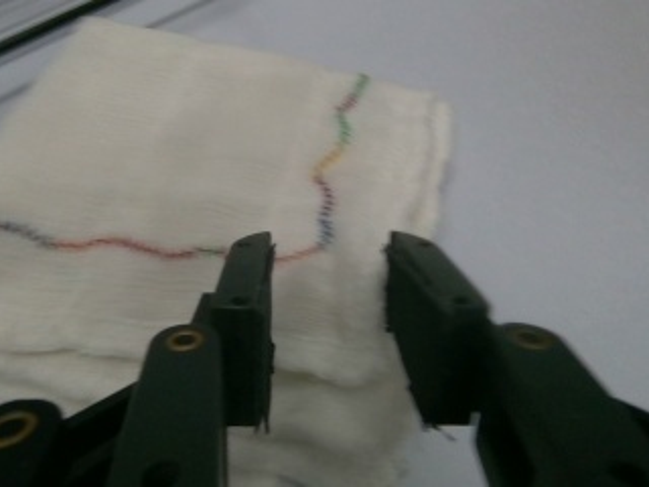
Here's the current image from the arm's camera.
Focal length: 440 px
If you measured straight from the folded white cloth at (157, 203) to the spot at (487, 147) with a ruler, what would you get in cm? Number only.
12.2
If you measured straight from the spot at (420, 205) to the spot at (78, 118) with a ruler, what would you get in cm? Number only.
12.6
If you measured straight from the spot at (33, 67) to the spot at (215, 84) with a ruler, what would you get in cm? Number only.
8.2
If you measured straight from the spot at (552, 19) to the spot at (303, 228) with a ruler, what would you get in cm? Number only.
16.1
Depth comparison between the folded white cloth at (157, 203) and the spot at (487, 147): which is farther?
spot at (487, 147)
